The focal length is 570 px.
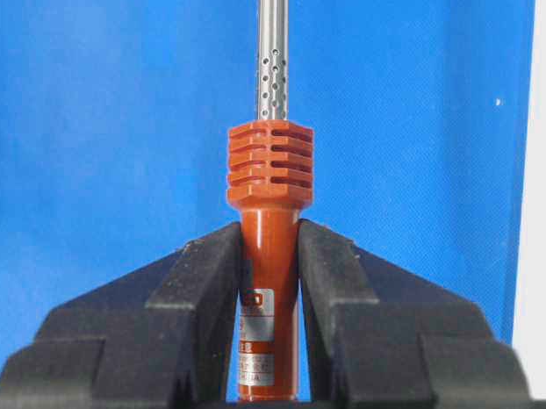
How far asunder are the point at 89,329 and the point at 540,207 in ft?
0.762

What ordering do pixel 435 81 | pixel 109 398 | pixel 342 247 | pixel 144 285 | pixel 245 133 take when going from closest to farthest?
pixel 109 398 < pixel 144 285 < pixel 342 247 < pixel 245 133 < pixel 435 81

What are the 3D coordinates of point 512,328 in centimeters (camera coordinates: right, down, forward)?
(10.8, 5.6, 25.8)

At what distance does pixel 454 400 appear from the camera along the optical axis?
0.224 feet

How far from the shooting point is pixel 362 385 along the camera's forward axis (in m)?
0.070

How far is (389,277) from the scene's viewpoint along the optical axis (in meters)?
0.101

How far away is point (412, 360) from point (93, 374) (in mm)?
40

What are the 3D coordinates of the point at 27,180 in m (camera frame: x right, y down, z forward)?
(-0.127, -0.012, 0.295)

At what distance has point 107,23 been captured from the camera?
0.964 feet

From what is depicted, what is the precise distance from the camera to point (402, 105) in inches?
10.56

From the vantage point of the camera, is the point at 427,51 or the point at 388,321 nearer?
the point at 388,321

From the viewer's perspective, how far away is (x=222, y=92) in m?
0.283

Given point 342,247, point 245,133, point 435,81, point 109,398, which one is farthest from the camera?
point 435,81

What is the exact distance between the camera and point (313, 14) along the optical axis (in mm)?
277

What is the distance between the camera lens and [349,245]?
126 millimetres

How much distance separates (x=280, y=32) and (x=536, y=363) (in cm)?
19.0

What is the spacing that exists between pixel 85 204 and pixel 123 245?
1.14 inches

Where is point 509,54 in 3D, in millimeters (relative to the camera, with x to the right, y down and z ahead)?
(109, -69, 263)

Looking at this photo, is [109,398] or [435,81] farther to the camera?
[435,81]

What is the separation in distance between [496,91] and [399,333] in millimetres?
215

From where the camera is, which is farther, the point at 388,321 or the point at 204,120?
the point at 204,120

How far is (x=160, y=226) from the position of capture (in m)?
0.284
